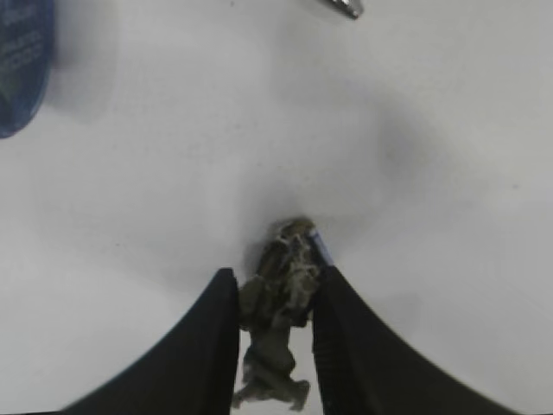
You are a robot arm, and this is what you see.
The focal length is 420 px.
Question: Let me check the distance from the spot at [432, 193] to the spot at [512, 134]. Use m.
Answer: 0.026 m or so.

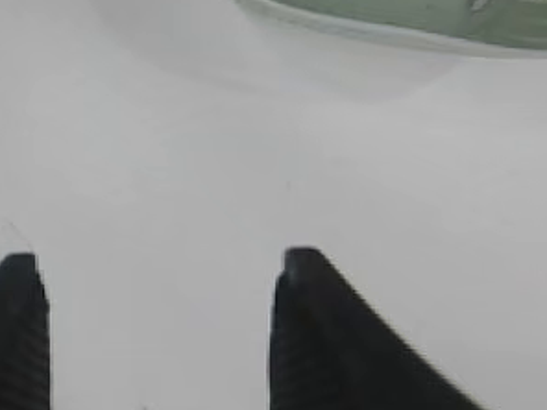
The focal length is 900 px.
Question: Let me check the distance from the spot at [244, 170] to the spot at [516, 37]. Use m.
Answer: 0.116 m or so.

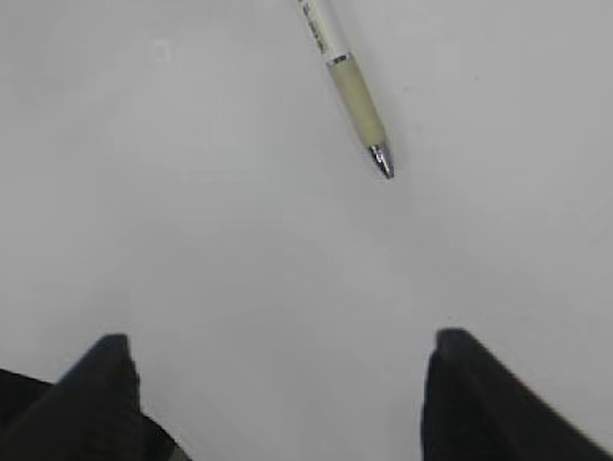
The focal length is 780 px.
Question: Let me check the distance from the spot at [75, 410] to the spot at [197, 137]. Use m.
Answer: 0.253 m or so.

